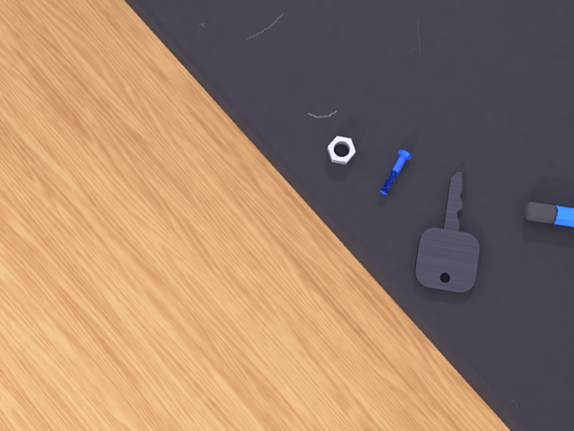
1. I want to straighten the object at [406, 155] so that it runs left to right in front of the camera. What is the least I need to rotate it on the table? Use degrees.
60°
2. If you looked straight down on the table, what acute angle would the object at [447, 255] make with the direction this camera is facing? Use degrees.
12°
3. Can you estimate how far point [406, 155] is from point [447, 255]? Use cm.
4cm
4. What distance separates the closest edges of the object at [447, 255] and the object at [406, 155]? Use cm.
2cm
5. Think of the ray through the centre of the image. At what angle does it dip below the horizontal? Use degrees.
82°
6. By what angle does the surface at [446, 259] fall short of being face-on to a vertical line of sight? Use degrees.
0°
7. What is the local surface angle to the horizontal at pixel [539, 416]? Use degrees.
0°
